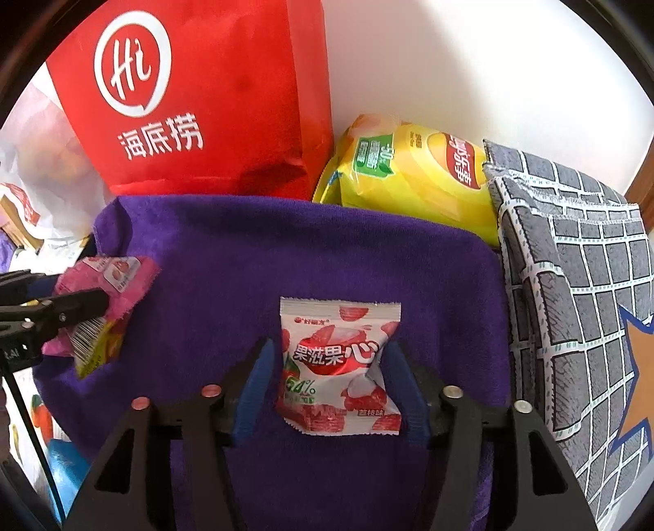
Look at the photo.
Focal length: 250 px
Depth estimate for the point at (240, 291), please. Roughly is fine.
16 centimeters
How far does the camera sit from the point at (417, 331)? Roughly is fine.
14 centimeters
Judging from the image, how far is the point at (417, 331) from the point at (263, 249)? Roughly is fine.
11 centimeters
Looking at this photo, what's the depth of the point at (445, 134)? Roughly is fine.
18 centimeters
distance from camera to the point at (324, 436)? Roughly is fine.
11 centimeters
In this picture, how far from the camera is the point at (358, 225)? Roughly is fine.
15 centimeters
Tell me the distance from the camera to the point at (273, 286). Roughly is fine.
16 centimeters
